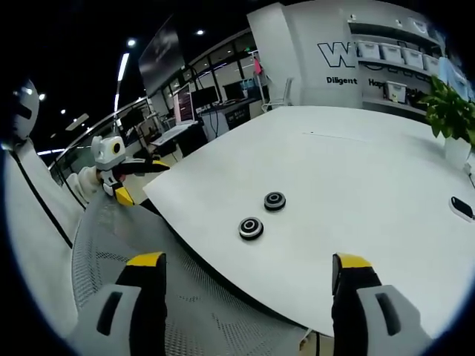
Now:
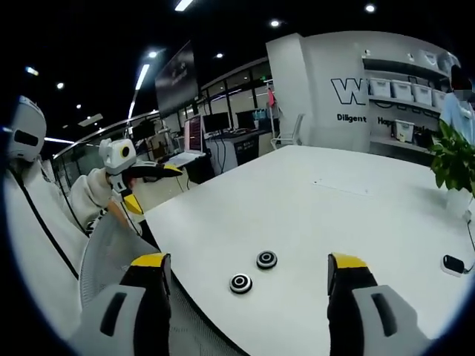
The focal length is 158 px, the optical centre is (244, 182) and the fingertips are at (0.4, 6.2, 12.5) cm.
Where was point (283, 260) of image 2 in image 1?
[291, 200]
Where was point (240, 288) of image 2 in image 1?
[250, 232]
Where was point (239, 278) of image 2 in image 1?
[249, 222]
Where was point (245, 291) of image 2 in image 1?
[256, 236]
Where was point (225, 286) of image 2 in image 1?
[234, 232]
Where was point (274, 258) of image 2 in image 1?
[282, 198]
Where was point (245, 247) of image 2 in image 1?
[249, 193]
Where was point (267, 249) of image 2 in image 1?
[274, 191]
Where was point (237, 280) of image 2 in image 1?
[247, 224]
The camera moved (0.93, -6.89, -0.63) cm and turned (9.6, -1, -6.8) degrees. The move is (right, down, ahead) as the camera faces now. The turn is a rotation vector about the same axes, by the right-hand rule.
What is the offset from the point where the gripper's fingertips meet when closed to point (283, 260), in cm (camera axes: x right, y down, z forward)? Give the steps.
Match in image 1: (291, 200)
Lens distortion: too large to triangulate
Depth ≈ 30.6 cm
Right of the camera ≈ 8.6 cm
Down from the camera ≈ 17.1 cm
From the fingertips = (right, down, depth) - fingertips = (8.6, 17.1, 30.6) - (0.4, 6.2, 12.5) = (8.2, 10.9, 18.1) cm
Would the fingertips close on that exact spot? no
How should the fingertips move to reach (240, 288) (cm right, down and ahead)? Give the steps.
Match in image 1: (250, 232)
Lens distortion: too large to triangulate
Depth ≈ 24.5 cm
Right of the camera ≈ -0.8 cm
Down from the camera ≈ 19.6 cm
From the fingertips = (right, down, depth) - fingertips = (-0.8, 19.6, 24.5) - (0.4, 6.2, 12.5) = (-1.2, 13.4, 12.0) cm
Would the fingertips close on that exact spot? no
